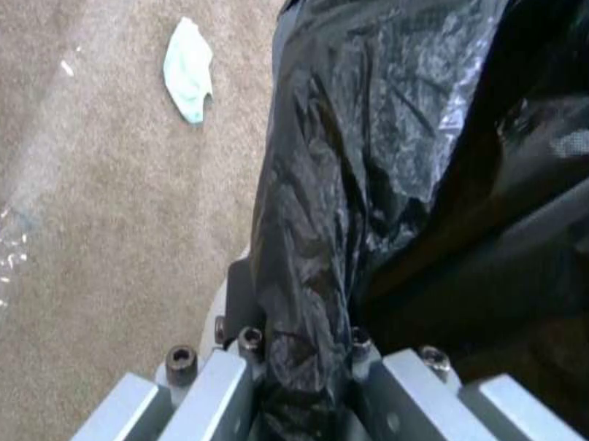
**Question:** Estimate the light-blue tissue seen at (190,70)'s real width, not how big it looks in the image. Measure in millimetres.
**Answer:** About 72 mm

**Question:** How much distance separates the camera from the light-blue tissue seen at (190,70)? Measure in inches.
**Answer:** About 20.3 in

